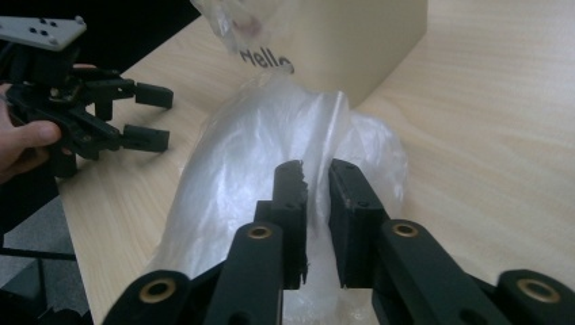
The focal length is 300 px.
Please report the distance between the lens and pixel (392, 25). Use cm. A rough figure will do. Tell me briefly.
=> 22 cm or so.
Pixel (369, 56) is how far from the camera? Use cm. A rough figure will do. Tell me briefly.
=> That's 22 cm.
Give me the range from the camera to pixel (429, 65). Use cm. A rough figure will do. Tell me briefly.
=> 24 cm.
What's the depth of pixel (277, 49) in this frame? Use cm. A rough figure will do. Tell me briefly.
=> Pixel (277, 49) sits about 22 cm away.
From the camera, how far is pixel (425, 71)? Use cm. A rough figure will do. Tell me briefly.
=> Depth: 24 cm.
